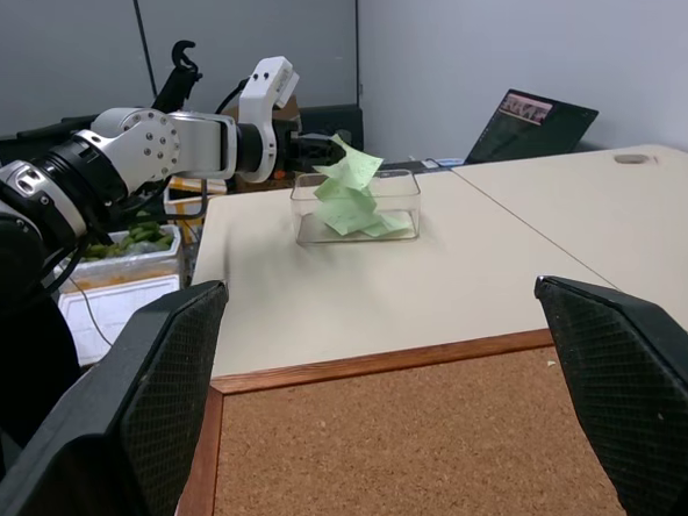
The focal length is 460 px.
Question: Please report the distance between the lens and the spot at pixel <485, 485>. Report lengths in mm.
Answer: Relative to the camera, the spot at pixel <485, 485> sits at a depth of 278mm.

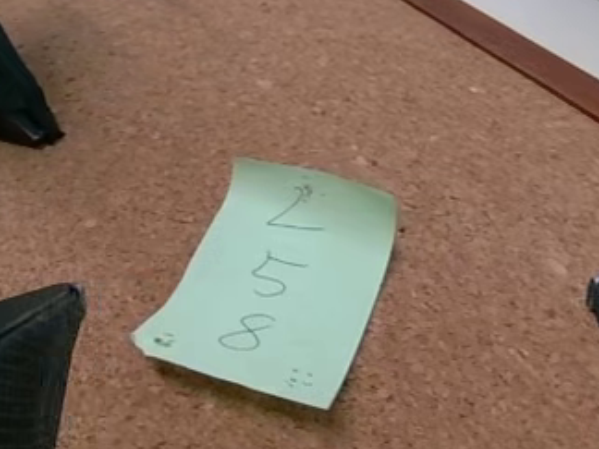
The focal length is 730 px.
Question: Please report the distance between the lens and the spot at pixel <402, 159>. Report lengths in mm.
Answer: Relative to the camera, the spot at pixel <402, 159> sits at a depth of 230mm.

